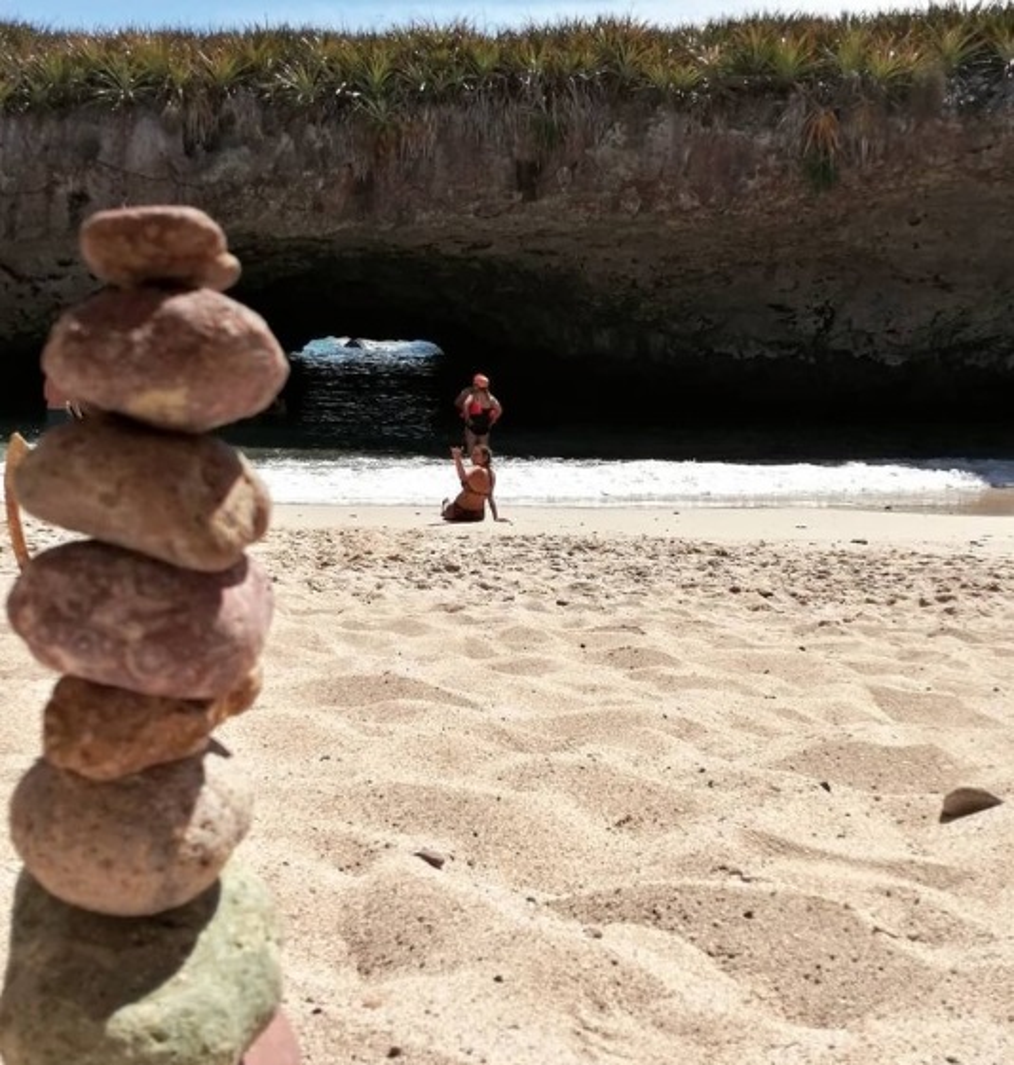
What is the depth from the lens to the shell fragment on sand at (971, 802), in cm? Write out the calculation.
Edge pixels: (939, 818), (1001, 799)
True size across the line of sight ≈ 16.2 cm
Size in the image = √((1001 - 939)² + (818 - 799)²) = 65 px
Focal length ≈ 1210 px
Depth = focal length × true size / size in the image = 1210 × 16.2 / 65 = 301.6 cm
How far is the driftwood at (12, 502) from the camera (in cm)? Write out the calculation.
Edge pixels: (18, 432), (17, 566)
True size across the line of sight ≈ 22.2 cm
Size in the image = √((18 - 17)² + (566 - 432)²) = 134 px
Depth = focal length × true size / size in the image = 1210 × 22.2 / 134 = 200.5 cm
